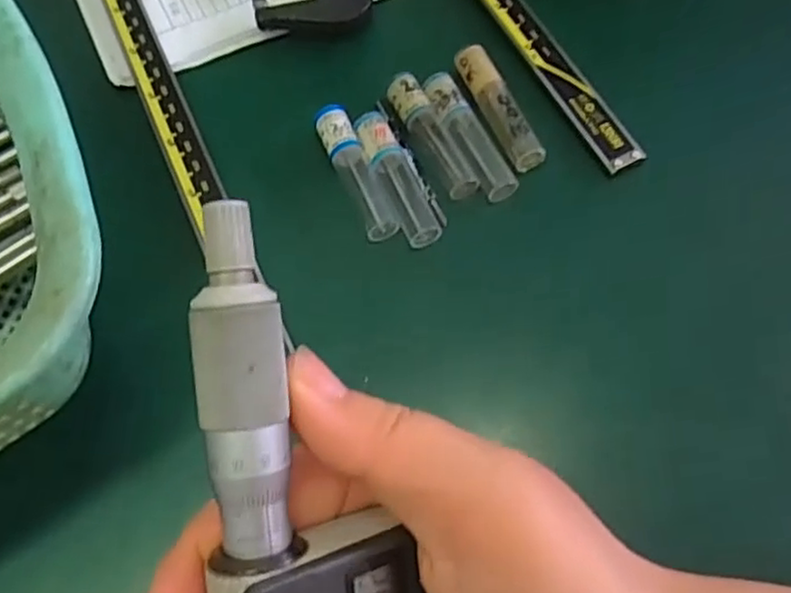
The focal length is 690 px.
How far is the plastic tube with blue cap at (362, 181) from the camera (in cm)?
26.5
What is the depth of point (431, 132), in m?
0.264
